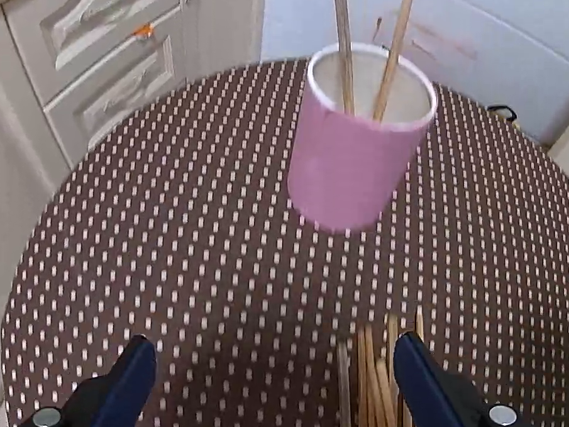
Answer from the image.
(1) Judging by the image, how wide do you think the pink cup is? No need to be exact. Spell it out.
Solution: Seven centimetres
